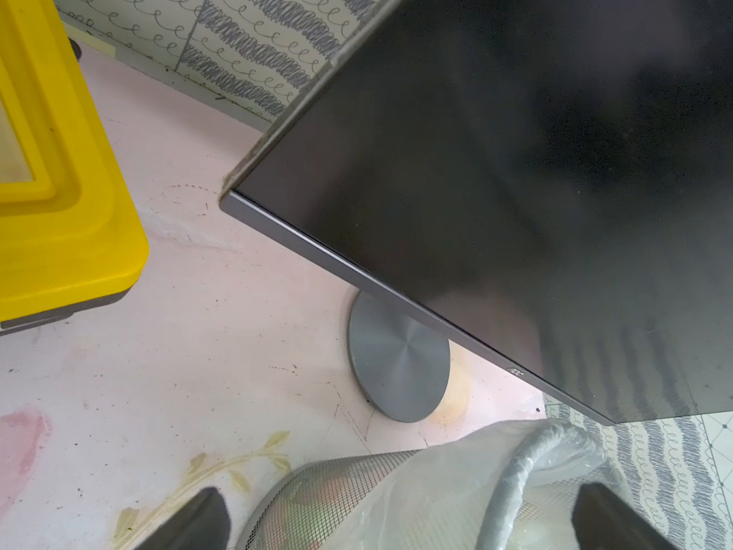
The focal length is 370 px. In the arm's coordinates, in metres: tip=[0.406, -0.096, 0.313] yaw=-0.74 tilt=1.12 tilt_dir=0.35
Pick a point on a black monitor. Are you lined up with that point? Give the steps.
Black monitor: at (623, 174)
Going straight down, the gripper lands at: (146, 496)
Gap right in the picture ≈ 0.085 m
Gap up in the picture ≈ 0.121 m
Picture right, in the arm's axes = (cos(yaw), sin(yaw)) = (cos(-0.74), sin(-0.74)) = (0.738, -0.674)
Picture up, in the arm's axes = (-sin(yaw), cos(yaw)) = (0.674, 0.738)
Move = gap right × picture right + gap up × picture up = 0.085 × (0.738, -0.674) + 0.121 × (0.674, 0.738) = (0.144, 0.032) m
Target = tip + move = (0.406, -0.096) + (0.144, 0.032) = (0.550, -0.064) m
Distance to move = √(0.144² + 0.032²) = 0.148 m
Lined up (within 0.02 m)? 0.148 ≥ 0.02, so no
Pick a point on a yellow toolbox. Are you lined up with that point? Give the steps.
Yellow toolbox: at (16, 241)
Going straight down, the gripper lands at: (146, 496)
Gap right in the picture ≈ -0.101 m
Gap up in the picture ≈ 0.084 m
Picture right, in the arm's axes = (cos(yaw), sin(yaw)) = (cos(-0.74), sin(-0.74)) = (0.738, -0.674)
Picture up, in the arm's axes = (-sin(yaw), cos(yaw)) = (0.674, 0.738)
Move = gap right × picture right + gap up × picture up = -0.101 × (0.738, -0.674) + 0.084 × (0.674, 0.738) = (-0.018, 0.130) m
Target = tip + move = (0.406, -0.096) + (-0.018, 0.130) = (0.388, 0.034) m
Distance to move = √((-0.018)² + 0.130²) = 0.131 m
Lined up (within 0.02 m)? 0.131 ≥ 0.02, so no
